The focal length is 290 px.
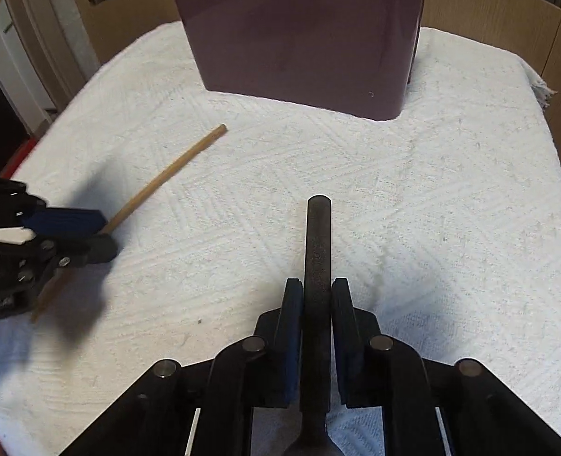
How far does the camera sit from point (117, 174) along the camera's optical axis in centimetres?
20.3

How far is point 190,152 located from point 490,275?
20.3 centimetres

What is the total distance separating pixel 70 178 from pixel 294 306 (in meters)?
0.243

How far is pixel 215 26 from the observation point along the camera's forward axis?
0.175 m

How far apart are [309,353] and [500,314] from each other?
96 mm

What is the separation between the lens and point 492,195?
0.143 m

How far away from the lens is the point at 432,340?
0.112 meters

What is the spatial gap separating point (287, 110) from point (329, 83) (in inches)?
1.60

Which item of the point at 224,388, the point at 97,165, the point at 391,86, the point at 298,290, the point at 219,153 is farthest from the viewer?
the point at 97,165

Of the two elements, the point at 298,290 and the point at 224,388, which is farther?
the point at 298,290

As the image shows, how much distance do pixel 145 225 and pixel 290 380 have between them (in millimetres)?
139

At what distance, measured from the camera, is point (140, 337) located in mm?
136

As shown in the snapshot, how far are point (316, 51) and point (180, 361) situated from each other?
0.640 feet

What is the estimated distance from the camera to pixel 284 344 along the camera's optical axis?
0.083m

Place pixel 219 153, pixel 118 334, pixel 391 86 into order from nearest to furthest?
pixel 118 334 < pixel 391 86 < pixel 219 153

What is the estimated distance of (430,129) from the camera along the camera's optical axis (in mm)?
177

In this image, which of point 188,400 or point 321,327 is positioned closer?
point 188,400

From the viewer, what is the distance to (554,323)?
0.318 feet

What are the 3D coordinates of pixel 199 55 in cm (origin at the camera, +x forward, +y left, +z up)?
(20.8, 7.3, 14.3)

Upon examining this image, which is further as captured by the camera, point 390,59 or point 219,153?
point 219,153

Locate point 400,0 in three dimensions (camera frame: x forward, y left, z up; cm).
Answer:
(11.0, -6.0, 12.1)

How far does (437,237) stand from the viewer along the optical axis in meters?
0.137

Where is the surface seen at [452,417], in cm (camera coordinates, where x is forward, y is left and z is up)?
(5.5, -4.3, -5.2)
